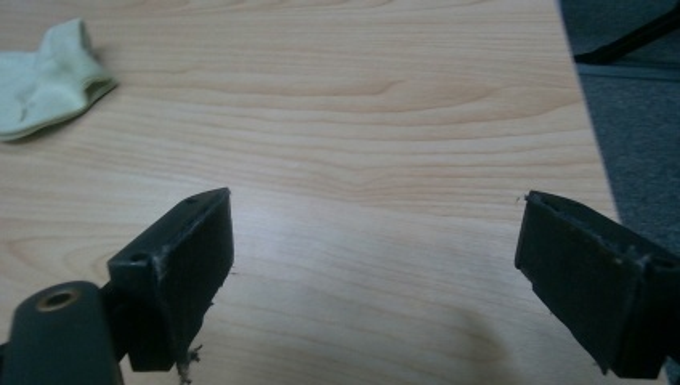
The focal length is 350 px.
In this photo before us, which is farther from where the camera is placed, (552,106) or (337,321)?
(552,106)

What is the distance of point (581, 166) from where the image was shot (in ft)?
0.493

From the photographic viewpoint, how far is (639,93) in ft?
3.461

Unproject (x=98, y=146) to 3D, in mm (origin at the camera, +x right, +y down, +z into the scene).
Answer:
(-129, -25, 186)

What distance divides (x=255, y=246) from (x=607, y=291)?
113 mm

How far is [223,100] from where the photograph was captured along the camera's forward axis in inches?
7.83

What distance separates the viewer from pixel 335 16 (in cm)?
24.4

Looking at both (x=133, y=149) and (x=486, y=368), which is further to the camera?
(x=133, y=149)

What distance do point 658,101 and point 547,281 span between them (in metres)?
1.335

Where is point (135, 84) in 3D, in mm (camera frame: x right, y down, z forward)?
(-128, -69, 218)

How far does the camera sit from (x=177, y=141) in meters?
0.182

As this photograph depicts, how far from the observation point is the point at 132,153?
0.591 feet

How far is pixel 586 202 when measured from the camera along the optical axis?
0.140 metres

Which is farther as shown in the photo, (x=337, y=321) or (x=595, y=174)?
(x=595, y=174)

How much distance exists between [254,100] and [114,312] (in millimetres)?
153

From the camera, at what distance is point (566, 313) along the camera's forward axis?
3.05 inches

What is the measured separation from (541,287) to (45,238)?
0.632 feet
